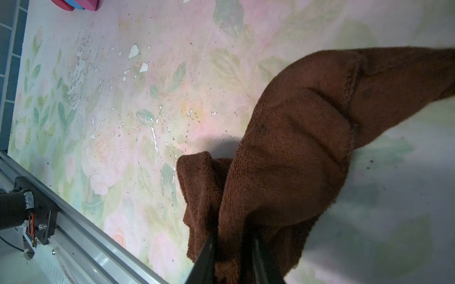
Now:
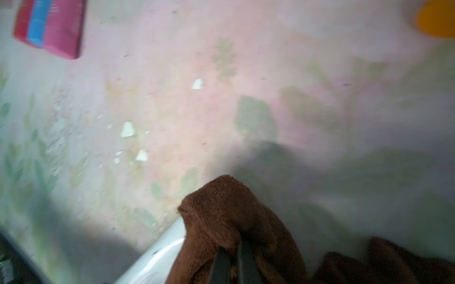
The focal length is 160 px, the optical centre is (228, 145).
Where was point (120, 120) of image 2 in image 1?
[128, 45]
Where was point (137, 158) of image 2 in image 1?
[140, 71]
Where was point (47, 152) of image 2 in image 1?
[69, 92]
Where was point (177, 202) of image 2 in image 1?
[169, 94]
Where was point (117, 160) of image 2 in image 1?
[125, 78]
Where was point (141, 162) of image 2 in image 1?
[143, 72]
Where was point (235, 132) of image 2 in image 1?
[214, 24]
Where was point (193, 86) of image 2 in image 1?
[184, 1]
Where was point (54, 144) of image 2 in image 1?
[75, 83]
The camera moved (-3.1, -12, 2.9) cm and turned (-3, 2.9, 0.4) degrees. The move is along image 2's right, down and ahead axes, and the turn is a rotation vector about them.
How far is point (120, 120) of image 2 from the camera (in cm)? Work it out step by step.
In image 1: (128, 45)
Lens distortion: small, but non-square pixels can throw off triangulation
Depth by eye ≈ 19.2 cm
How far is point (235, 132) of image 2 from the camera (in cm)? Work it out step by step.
In image 1: (214, 24)
Lens distortion: small, but non-square pixels can throw off triangulation
Depth by eye ≈ 13.5 cm
